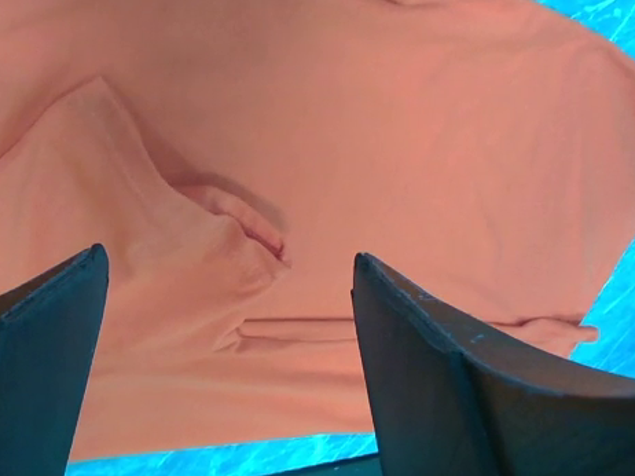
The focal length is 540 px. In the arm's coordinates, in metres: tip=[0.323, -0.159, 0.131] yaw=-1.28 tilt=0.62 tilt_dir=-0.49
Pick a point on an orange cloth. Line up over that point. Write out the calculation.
Orange cloth: pixel (191, 68)
Where the gripper would land: (123, 133)
Gap right in the image ≈ 0.034 m
Gap up in the image ≈ 0.026 m
Image right, in the arm's axes = (cos(yaw), sin(yaw)) = (cos(-1.28), sin(-1.28)) = (0.287, -0.958)
Image up, in the arm's axes = (-sin(yaw), cos(yaw)) = (0.958, 0.287)
Move = gap right × image right + gap up × image up = 0.034 × (0.287, -0.958) + 0.026 × (0.958, 0.287) = (0.035, -0.025) m
Target = tip + move = (0.323, -0.159) + (0.035, -0.025) = (0.358, -0.184) m
Distance to move = √(0.035² + (-0.025)²) = 0.043 m
Lined up before the move (within 0.02 m)? 0.043 ≥ 0.02, so no
